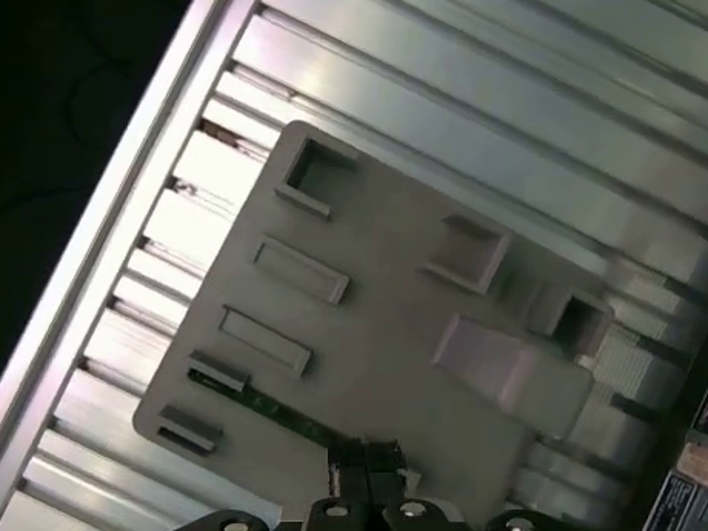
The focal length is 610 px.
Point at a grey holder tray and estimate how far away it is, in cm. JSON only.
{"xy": [370, 310], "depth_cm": 35.9}
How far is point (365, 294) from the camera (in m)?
0.36
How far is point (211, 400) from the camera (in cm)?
35.4
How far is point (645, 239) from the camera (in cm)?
37.3
